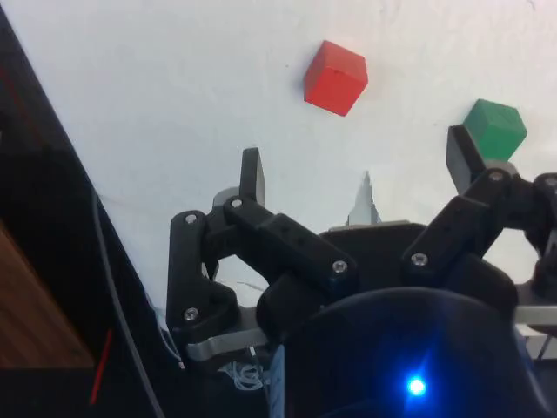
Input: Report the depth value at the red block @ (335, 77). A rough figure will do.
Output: around 21 inches
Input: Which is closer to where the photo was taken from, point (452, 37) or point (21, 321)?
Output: point (452, 37)
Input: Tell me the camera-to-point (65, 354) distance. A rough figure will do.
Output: around 45 inches
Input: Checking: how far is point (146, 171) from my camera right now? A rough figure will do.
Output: around 28 inches
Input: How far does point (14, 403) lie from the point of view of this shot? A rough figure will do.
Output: around 45 inches
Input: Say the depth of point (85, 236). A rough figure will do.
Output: around 56 inches
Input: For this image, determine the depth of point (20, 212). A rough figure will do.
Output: around 56 inches
